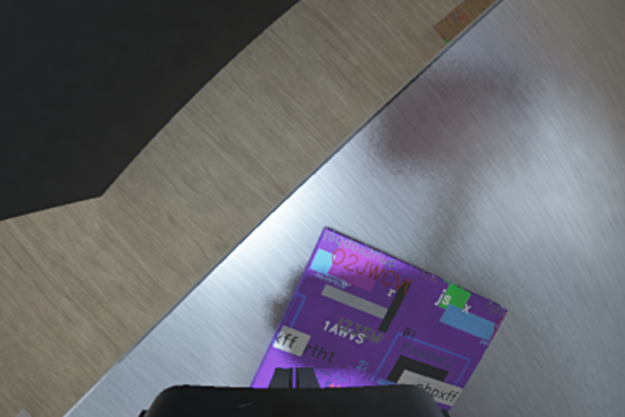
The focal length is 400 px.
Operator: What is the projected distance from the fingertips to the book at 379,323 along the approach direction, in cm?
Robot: Roughly 12.2 centimetres
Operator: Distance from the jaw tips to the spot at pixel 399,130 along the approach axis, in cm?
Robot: Roughly 13.1 centimetres
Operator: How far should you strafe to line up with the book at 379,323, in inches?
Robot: Right by 2.5 inches
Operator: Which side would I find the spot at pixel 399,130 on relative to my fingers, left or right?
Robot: Right
